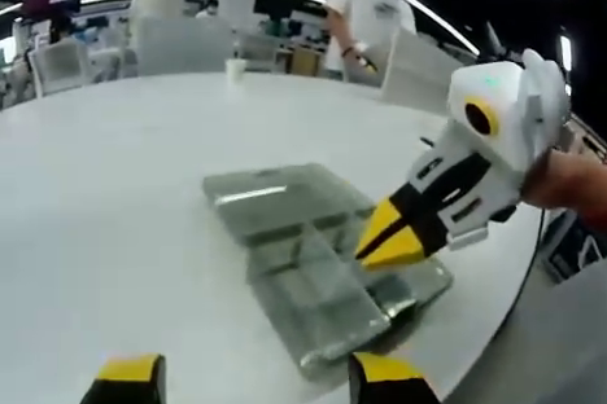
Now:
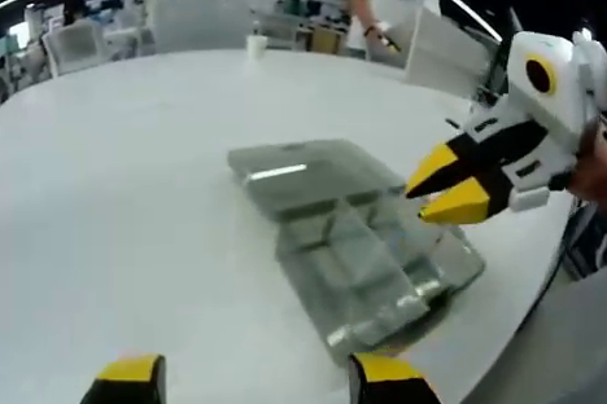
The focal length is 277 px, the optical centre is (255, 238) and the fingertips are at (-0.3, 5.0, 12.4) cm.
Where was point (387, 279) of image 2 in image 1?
[352, 298]
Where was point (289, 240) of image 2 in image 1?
[259, 263]
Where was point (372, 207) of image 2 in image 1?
[340, 230]
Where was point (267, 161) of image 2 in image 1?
[239, 186]
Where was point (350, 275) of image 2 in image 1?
[318, 294]
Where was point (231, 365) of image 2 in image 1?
[207, 381]
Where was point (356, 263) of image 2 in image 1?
[322, 283]
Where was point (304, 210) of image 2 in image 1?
[272, 234]
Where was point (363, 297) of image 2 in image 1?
[332, 315]
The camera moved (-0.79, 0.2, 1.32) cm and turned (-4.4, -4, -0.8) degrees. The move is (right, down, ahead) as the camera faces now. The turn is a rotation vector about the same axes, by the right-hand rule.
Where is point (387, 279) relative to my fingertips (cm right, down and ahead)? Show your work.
In image 1: (352, 298)
Lens distortion: too large to triangulate
Depth by eye ≈ 17.6 cm
Right of the camera ≈ 9.2 cm
Down from the camera ≈ 2.8 cm
Offset = (right, down, depth) - fingertips = (9.2, 2.8, 17.6) - (-0.3, 5.0, 12.4) = (9.5, -2.2, 5.2) cm
Would the fingertips close on that exact spot? no
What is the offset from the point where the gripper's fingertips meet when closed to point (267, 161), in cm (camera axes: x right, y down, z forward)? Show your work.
In image 1: (239, 186)
Lens distortion: small
Corrected for the turn = (239, 186) rotated by (4.4, 4, 0.8) degrees = (259, 164)
Shift in x = 259 - 267 = -8 px, too small to triangulate
Depth by eye ≈ 29.9 cm
Right of the camera ≈ 1.4 cm
Down from the camera ≈ -8.6 cm
Offset = (right, down, depth) - fingertips = (1.4, -8.6, 29.9) - (-0.3, 5.0, 12.4) = (1.7, -13.6, 17.5) cm
Would the fingertips close on that exact spot? no
